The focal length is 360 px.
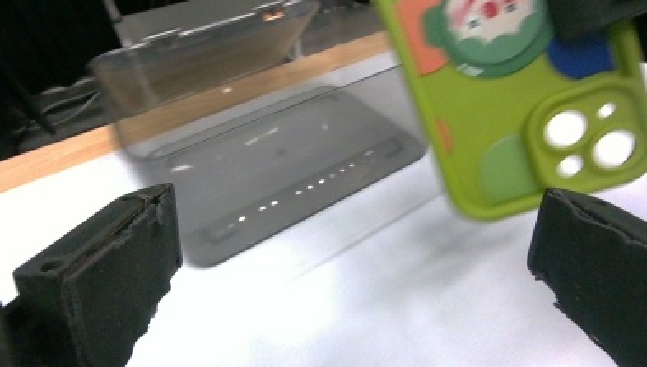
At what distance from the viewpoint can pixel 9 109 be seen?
4.497ft

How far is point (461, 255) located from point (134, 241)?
0.727 feet

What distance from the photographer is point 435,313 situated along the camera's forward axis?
8.44 inches

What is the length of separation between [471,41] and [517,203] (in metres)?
0.065

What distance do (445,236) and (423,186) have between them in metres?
0.051

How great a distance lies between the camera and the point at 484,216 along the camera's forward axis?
0.141 meters

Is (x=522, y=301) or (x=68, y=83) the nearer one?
(x=522, y=301)

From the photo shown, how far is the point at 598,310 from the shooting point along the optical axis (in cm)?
7.1

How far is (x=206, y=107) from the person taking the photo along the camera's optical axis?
39.6 centimetres

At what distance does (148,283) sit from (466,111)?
0.125 m

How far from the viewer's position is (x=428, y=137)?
0.470ft

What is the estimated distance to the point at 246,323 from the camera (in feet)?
0.711

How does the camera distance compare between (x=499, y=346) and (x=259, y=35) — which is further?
(x=259, y=35)

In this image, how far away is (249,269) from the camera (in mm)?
244

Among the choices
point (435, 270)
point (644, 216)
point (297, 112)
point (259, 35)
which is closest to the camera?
point (435, 270)

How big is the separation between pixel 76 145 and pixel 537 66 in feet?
1.362

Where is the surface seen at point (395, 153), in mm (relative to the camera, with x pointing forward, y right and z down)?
(321, 65, -26)

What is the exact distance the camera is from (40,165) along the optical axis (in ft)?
1.143

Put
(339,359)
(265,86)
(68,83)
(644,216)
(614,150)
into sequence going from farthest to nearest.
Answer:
(68,83) → (265,86) → (614,150) → (644,216) → (339,359)

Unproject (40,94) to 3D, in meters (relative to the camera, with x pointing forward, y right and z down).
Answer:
(1.427, -1.144, -0.359)

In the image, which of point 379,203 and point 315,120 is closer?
point 379,203

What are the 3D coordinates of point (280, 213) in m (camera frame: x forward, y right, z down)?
(0.279, -0.033, 0.023)

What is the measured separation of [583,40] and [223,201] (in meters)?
0.249
